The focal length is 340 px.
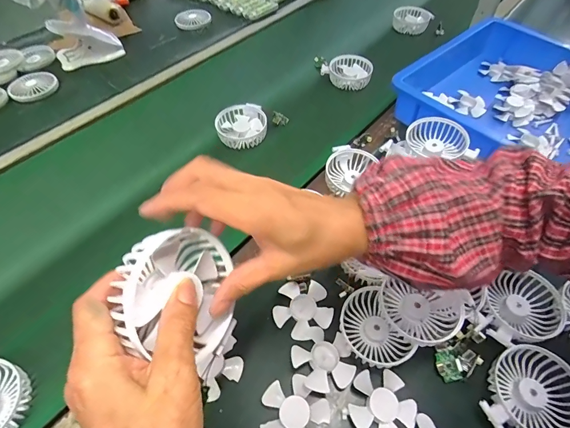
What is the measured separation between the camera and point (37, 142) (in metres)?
0.611

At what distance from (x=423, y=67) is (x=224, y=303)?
0.550m

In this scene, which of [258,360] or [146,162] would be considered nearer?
[258,360]

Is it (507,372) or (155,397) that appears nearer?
(155,397)

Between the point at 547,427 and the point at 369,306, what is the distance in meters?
0.211

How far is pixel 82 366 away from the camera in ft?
0.578

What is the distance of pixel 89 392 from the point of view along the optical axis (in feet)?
0.557

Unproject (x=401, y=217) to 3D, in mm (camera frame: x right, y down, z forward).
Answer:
(80, 2, 226)

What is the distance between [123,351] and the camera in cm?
19.0

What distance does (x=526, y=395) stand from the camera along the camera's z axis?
0.344 meters

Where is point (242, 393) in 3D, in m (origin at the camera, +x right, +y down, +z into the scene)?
(-0.046, 0.196, 0.370)

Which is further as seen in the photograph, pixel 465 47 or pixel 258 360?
pixel 465 47

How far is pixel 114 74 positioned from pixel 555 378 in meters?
0.876

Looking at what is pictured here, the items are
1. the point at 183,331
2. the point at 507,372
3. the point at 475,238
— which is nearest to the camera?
the point at 183,331

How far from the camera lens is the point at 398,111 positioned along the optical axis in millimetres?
600

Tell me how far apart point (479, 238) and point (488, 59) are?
0.619 metres

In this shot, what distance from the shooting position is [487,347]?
1.214 ft

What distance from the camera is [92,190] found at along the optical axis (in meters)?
0.672

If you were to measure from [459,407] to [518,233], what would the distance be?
0.213 metres

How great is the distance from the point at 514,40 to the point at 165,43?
29.03 inches

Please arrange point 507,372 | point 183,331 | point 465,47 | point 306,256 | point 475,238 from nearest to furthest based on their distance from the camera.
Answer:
point 183,331
point 306,256
point 475,238
point 507,372
point 465,47

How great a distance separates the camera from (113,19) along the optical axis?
0.826 meters

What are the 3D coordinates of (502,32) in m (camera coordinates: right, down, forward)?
(0.428, -0.355, 0.640)
